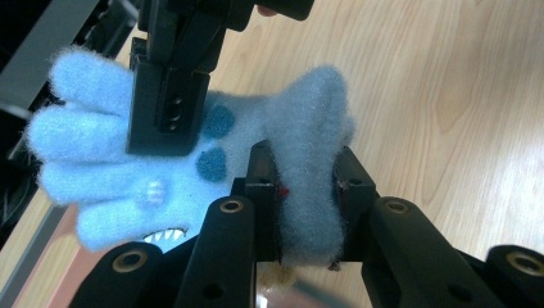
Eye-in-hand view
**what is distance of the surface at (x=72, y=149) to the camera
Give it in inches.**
Its depth is about 4.1 inches.

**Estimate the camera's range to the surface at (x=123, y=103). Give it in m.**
About 0.108 metres.

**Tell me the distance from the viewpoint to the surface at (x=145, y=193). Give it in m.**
Looks like 0.115 metres.

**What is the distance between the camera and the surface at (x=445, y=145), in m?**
About 0.212 metres.

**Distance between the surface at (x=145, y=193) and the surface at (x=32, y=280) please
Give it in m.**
It's about 0.200 metres.

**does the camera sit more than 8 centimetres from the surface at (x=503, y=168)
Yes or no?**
Yes

